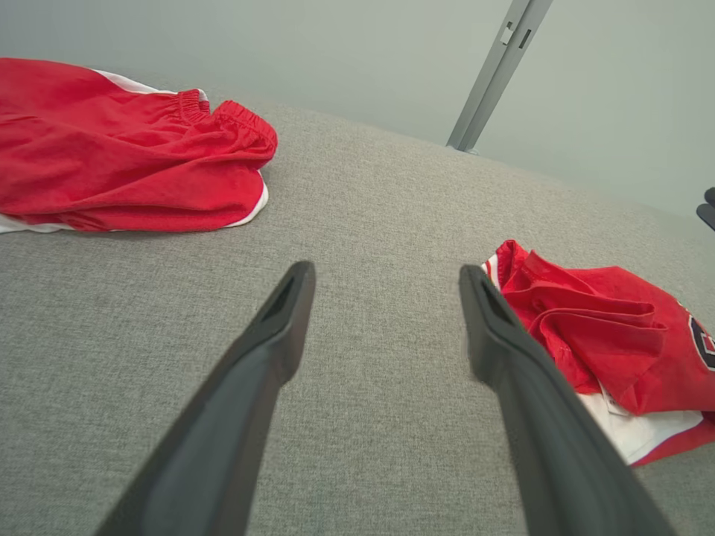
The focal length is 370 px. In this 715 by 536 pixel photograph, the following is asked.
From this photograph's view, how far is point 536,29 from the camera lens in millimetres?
618

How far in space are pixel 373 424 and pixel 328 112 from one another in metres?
0.652

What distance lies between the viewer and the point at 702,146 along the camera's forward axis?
749mm

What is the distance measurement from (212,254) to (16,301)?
0.102 metres

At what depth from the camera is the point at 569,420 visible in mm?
63

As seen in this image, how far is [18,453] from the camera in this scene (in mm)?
156

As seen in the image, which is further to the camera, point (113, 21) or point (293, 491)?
point (113, 21)

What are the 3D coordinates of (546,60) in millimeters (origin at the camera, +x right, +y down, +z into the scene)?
(362, -399, 656)

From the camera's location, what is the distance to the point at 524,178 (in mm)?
465

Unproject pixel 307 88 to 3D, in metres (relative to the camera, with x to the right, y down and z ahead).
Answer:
(-0.095, -0.338, 0.675)

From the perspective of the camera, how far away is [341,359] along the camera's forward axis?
0.724ft

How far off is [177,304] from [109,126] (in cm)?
17.6

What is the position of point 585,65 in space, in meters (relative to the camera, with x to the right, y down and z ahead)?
(0.439, -0.392, 0.653)

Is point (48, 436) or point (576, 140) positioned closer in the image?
point (48, 436)

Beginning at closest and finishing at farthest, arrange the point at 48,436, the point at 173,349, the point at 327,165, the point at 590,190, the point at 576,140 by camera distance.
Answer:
the point at 48,436 < the point at 173,349 < the point at 327,165 < the point at 590,190 < the point at 576,140

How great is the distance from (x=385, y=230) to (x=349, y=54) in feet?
1.602

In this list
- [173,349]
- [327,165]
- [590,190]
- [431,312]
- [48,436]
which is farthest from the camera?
[590,190]

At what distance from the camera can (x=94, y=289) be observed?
0.207 m

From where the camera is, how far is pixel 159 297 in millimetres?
215

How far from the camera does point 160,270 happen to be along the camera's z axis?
22.5 centimetres

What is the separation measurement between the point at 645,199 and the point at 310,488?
3.428 feet

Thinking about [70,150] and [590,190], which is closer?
[70,150]

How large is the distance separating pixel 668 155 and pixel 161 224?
102.2 cm
